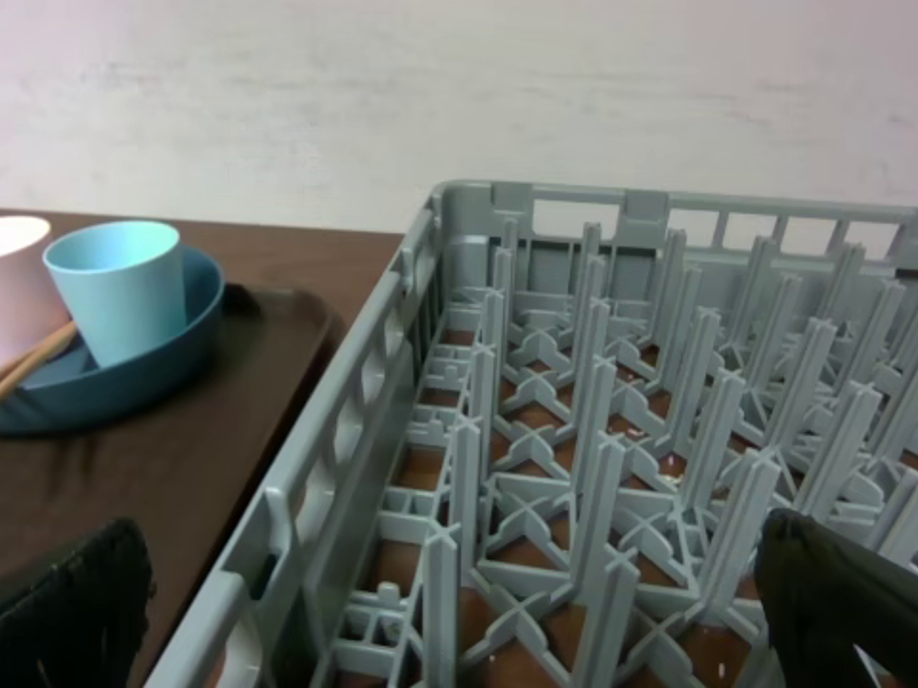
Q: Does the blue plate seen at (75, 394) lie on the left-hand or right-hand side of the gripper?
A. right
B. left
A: B
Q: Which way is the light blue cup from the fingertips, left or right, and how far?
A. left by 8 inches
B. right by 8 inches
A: A
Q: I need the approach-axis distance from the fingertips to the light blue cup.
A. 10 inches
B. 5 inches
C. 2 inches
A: A
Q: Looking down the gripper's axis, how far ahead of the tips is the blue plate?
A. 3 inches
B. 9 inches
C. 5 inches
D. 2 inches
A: B
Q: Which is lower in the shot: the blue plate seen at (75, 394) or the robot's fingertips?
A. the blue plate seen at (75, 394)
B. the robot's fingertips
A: B
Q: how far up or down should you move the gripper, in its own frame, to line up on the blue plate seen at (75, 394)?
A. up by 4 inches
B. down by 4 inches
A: B
